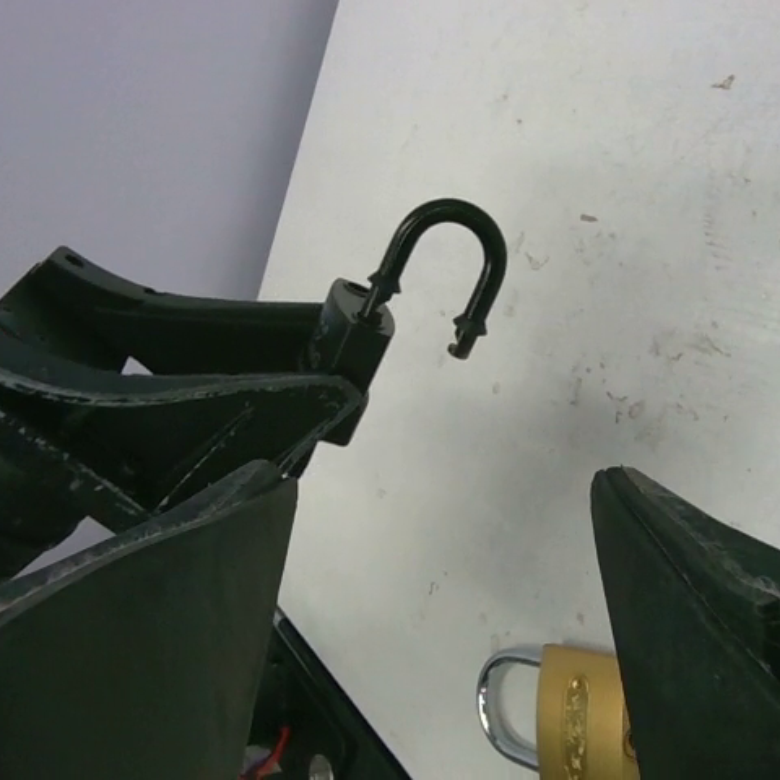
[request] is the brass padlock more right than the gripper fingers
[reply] yes
